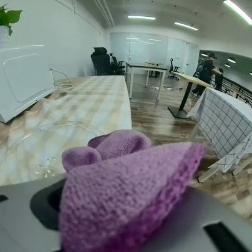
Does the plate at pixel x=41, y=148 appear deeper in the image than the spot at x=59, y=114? No.
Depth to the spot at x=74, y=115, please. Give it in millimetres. 249 millimetres.
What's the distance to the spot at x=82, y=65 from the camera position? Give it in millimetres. 2005 millimetres.
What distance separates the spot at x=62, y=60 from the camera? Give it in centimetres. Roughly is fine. 123 centimetres.
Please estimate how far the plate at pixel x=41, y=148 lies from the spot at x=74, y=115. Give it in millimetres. 137 millimetres.
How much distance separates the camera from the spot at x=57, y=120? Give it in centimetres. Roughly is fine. 22 centimetres.
